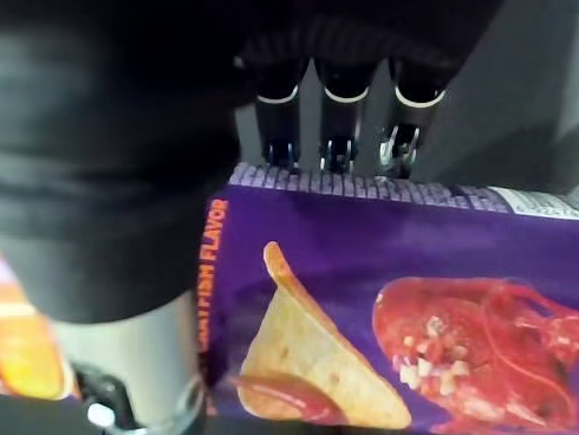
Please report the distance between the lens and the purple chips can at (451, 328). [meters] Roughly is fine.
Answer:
0.08 m.
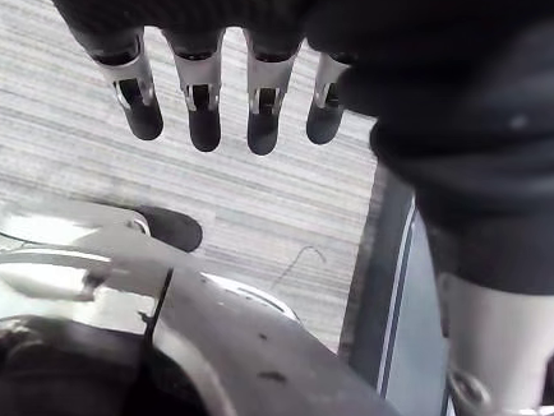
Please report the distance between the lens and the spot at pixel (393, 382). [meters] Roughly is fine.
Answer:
0.48 m.
